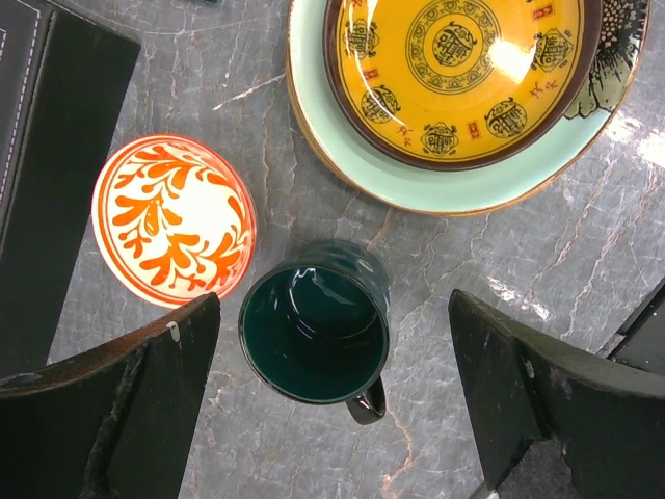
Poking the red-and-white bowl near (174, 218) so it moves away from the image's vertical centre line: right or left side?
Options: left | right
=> right
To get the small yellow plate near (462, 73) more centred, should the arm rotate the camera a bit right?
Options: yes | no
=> yes
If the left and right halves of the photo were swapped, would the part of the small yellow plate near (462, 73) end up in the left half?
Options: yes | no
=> yes
